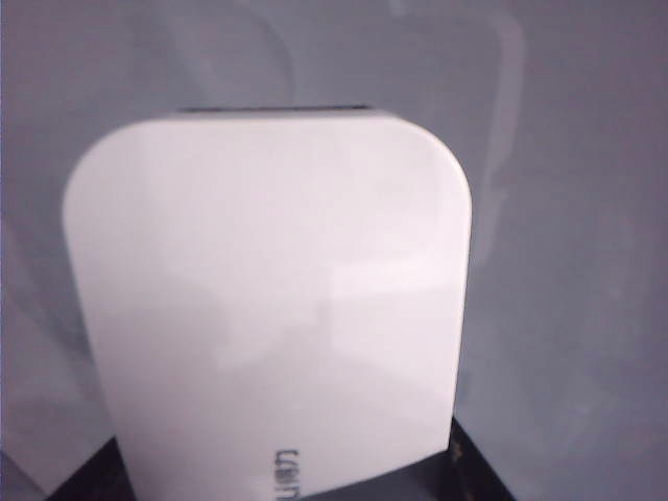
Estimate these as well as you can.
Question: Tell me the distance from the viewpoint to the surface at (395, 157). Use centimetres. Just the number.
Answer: 7.1

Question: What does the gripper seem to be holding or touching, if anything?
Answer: A white, round-cornered object

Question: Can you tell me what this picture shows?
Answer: A glossy white object with rounded corners and dark printed lettering is seen up close against a grey, slightly reflective surface, with dark gripper parts at the bottom edge.

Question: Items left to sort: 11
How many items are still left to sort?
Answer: 11 items

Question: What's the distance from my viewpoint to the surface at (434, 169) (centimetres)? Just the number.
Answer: 7.3

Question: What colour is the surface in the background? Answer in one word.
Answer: Grey

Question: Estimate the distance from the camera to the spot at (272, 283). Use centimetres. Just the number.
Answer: 7.6

